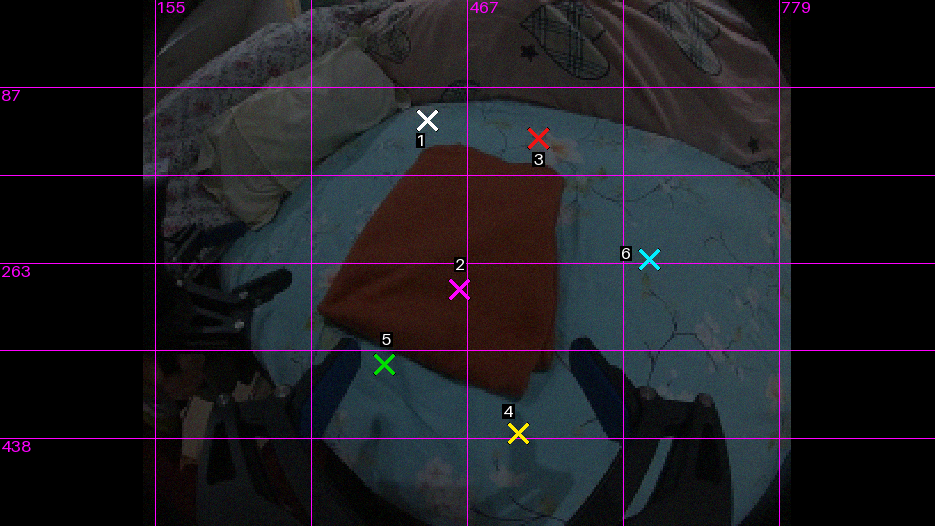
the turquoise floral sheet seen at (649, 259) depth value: 24.1 centimeters.
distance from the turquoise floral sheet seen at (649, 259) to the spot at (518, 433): 24.2 centimeters.
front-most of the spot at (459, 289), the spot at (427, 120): The spot at (459, 289).
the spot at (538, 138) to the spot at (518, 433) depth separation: 26.8 centimeters.
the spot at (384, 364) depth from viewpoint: 22.0 centimeters.
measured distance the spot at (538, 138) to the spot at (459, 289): 36.5 centimeters.
